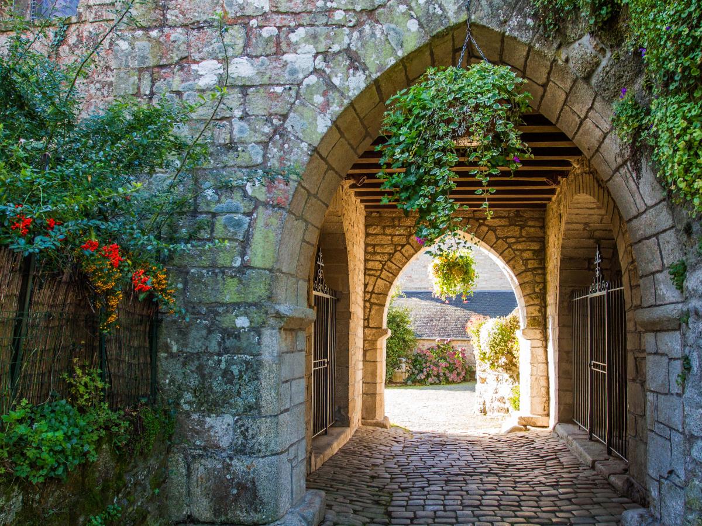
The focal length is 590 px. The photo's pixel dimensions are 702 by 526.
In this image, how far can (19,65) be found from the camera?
294 centimetres

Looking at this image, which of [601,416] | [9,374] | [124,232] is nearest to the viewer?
[9,374]

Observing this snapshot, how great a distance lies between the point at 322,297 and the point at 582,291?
2.98 metres

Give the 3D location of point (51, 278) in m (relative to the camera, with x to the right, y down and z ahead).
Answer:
(-1.29, 0.07, 2.57)

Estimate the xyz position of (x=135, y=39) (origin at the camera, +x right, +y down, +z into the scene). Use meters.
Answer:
(-1.30, -1.35, 3.58)

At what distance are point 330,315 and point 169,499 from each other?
12.1 ft

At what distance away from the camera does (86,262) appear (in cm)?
260

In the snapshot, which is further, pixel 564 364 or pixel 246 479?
pixel 564 364

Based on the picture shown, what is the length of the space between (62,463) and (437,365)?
16891 mm

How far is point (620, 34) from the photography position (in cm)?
309

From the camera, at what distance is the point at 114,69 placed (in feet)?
11.9

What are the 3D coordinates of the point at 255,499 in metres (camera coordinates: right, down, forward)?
(-0.51, 1.27, 3.19)

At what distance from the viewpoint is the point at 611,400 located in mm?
5711

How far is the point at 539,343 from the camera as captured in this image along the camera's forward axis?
817 cm

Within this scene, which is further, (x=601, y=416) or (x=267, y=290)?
(x=601, y=416)

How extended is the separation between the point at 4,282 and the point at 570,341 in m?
6.50

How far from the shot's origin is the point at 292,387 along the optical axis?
3.58m

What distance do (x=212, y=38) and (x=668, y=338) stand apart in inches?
118

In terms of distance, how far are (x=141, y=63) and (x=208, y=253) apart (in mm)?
1253

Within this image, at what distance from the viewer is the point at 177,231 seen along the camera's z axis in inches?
134

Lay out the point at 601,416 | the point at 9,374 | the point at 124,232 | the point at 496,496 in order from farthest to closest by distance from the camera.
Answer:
the point at 601,416 → the point at 496,496 → the point at 124,232 → the point at 9,374

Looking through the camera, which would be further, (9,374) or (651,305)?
(651,305)

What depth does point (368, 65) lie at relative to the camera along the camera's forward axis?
11.0 ft
